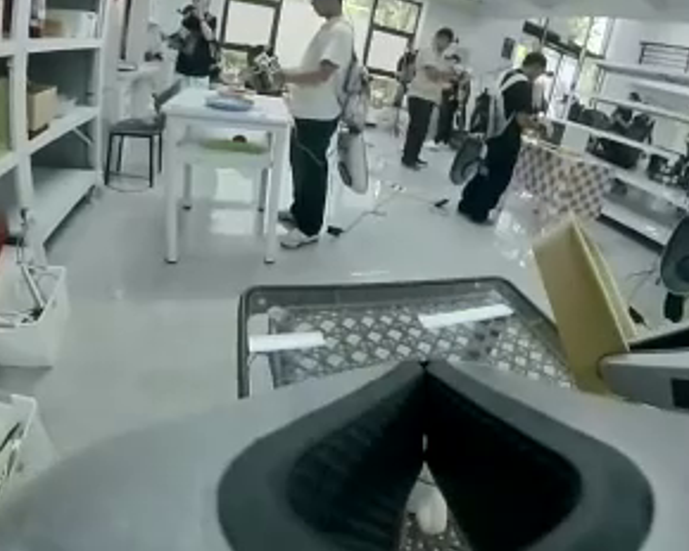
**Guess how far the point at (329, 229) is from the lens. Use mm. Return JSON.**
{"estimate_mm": 2325}

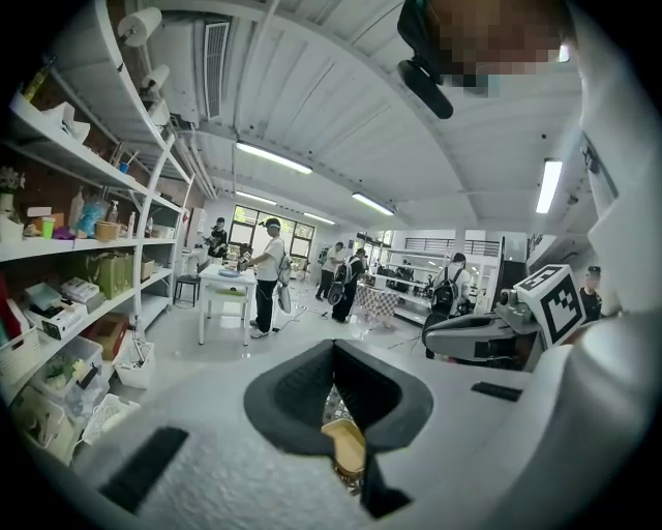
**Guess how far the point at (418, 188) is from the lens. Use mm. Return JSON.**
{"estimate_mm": 2629}

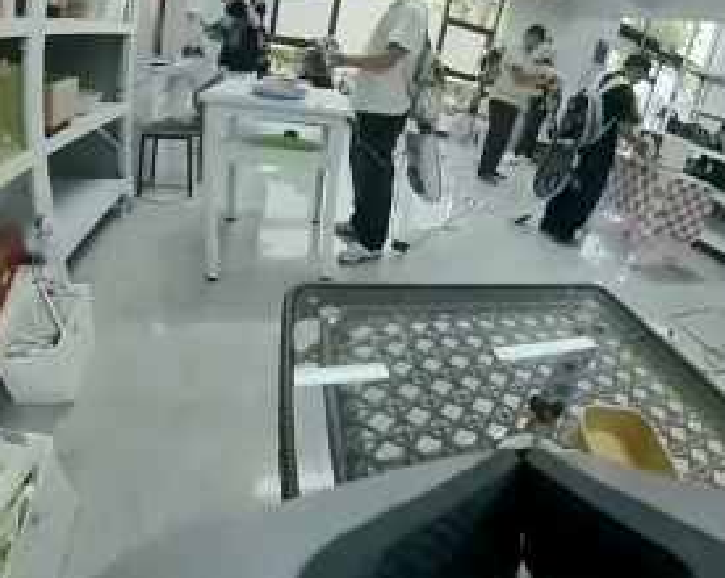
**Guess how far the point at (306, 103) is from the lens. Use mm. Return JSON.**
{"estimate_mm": 1546}

